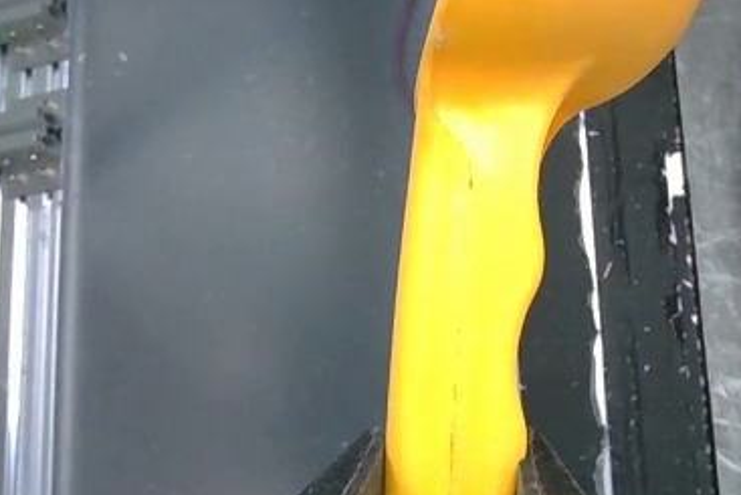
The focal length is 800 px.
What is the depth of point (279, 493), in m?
0.562
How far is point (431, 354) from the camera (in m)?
0.124
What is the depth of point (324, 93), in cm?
59.8
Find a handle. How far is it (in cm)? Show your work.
Location: (473, 231)
Endpoints: (388, 441), (523, 449)
Span in pixels = sqrt((523 - 388)^2 + (449 - 441)^2) = 135 px
Physical span ≈ 2.1 cm
Distance from the camera = focal length * physical span / span in pixels = 800 * 2.1 / 135 = 12.4 cm
